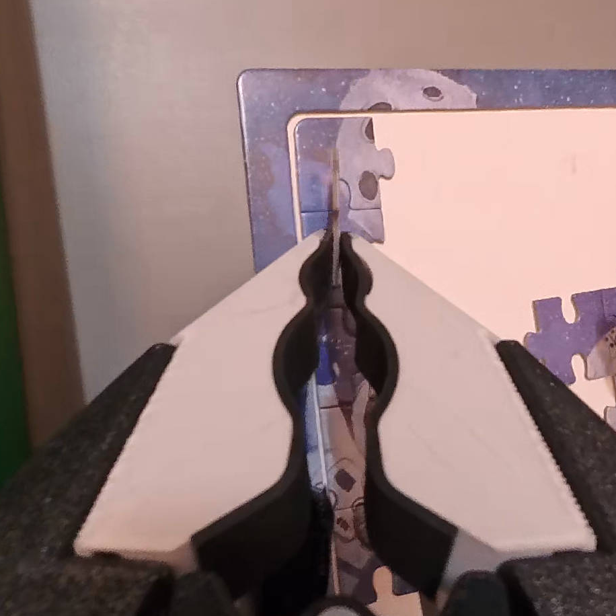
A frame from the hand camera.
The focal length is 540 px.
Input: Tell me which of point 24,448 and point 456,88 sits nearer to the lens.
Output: point 24,448
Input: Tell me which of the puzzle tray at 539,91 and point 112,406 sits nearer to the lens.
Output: point 112,406
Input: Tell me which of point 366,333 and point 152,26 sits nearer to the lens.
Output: point 366,333
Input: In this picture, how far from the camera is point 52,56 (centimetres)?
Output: approx. 16.6 centimeters
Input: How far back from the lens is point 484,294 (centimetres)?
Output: approx. 18.2 centimeters
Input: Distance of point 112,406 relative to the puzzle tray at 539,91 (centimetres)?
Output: approx. 18.0 centimeters
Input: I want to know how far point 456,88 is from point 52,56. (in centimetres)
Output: approx. 13.0 centimeters
